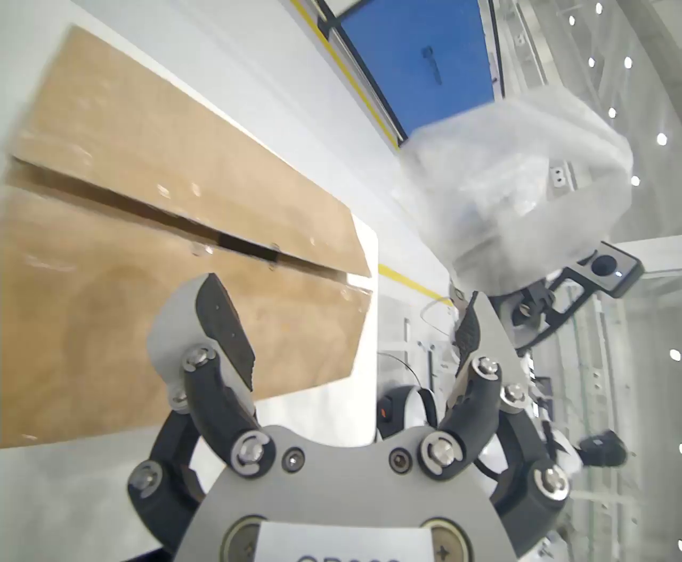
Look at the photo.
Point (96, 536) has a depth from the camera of 22 cm.
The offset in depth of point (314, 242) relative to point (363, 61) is -176 cm.
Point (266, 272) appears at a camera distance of 21 cm.
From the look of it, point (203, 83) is 100 cm from the camera.
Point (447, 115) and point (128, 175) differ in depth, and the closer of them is point (128, 175).
